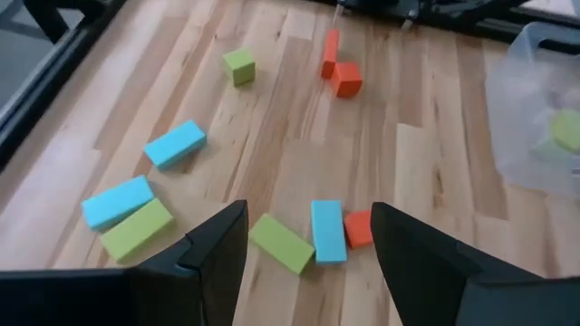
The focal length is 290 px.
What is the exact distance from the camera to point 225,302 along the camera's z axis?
0.080 meters

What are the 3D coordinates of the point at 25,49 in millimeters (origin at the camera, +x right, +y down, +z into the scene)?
(-1312, -573, 1433)

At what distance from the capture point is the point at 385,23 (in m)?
0.463

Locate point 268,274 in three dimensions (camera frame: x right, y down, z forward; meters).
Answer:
(-0.022, 0.105, 0.280)

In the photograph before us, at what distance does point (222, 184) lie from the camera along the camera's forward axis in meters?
0.317

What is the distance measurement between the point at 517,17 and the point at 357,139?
370 millimetres

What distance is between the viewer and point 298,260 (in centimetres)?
27.4

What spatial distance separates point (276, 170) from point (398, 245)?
25.1 cm

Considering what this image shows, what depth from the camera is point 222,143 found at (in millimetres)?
339

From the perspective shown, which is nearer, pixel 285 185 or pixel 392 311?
pixel 392 311

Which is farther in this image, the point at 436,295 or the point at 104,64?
the point at 104,64

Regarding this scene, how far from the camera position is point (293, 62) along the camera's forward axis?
40.6cm

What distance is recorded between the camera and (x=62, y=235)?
0.278m

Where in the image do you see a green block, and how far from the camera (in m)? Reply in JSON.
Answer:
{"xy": [282, 244], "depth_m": 0.279}

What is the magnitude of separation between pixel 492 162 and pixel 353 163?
0.585 feet

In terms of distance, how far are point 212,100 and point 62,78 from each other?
0.181m

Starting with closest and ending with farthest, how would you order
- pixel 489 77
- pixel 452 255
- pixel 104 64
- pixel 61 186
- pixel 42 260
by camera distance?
pixel 452 255, pixel 42 260, pixel 61 186, pixel 104 64, pixel 489 77

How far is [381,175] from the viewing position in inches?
13.37
